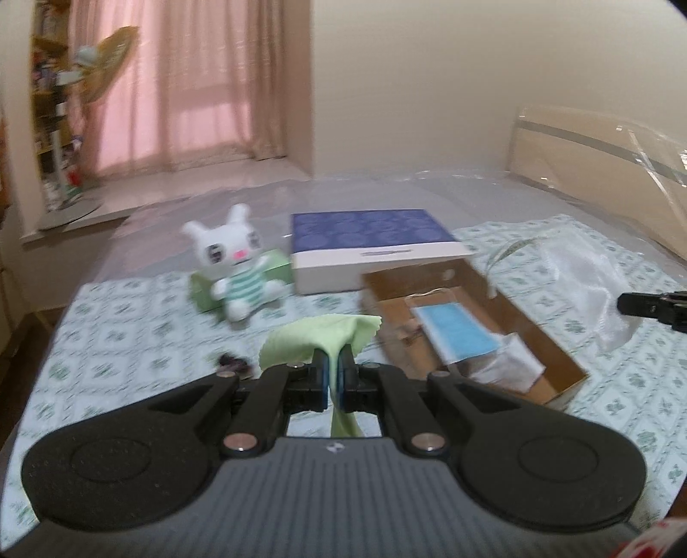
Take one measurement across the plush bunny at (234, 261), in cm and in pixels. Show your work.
True size ≈ 15.0 cm
Opposite edges: (218, 227), (257, 308)
Apparent size = √((257 − 218)² + (308 − 227)²) = 90 px
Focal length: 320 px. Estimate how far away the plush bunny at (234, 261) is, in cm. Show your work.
Distance = focal length × true size ÷ apparent size = 320 × 15.0 ÷ 90 = 53.3 cm
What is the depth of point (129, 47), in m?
0.996
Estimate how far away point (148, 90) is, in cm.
149.5
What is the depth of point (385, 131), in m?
1.367
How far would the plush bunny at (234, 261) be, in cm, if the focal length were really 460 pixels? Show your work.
Distance = focal length × true size ÷ apparent size = 460 × 15.0 ÷ 90 = 76.7 cm
